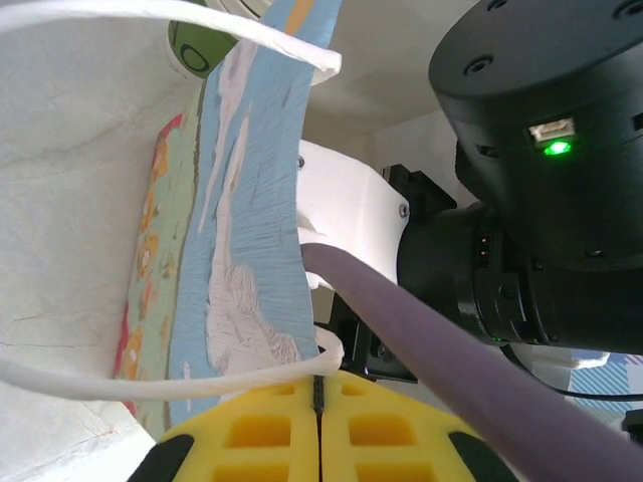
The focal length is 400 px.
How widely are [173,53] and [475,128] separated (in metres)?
0.335

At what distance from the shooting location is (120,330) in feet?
0.996

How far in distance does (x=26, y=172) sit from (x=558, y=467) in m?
0.337

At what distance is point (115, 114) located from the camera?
319 millimetres

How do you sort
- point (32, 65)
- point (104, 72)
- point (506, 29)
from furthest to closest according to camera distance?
point (104, 72), point (32, 65), point (506, 29)

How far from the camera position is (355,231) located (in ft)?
0.486

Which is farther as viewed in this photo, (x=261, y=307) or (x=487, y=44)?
(x=261, y=307)

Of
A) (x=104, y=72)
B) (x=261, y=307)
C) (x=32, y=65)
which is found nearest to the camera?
(x=261, y=307)

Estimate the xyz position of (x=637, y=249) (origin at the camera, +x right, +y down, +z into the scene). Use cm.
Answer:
(7.6, 0.2, 9.2)

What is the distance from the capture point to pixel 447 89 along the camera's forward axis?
0.299 feet

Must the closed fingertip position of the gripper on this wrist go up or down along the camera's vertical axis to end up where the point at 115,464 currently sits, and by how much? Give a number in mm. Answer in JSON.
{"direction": "down", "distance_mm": 133}

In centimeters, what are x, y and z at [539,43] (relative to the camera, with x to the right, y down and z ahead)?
(4.6, -4.1, 8.0)

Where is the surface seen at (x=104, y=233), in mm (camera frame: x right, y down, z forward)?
(-165, -7, 307)

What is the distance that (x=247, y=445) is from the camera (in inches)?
2.73

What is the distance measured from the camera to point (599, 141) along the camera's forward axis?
0.235 ft

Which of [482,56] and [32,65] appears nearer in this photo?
[482,56]

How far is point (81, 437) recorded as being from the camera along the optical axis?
0.283m

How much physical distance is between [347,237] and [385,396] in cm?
7.8

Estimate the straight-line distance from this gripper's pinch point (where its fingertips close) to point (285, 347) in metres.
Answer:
0.019

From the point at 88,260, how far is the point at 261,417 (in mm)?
281

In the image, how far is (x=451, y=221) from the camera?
0.161 m

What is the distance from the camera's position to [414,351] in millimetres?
61

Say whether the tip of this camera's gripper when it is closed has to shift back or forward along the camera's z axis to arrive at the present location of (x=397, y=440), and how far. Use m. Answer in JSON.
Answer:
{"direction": "back", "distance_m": 0.023}

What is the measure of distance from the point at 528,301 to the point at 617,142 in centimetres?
7.8

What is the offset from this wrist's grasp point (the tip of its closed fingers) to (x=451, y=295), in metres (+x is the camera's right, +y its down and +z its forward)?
(0.052, -0.015, 0.059)

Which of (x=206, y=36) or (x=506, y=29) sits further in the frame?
(x=206, y=36)
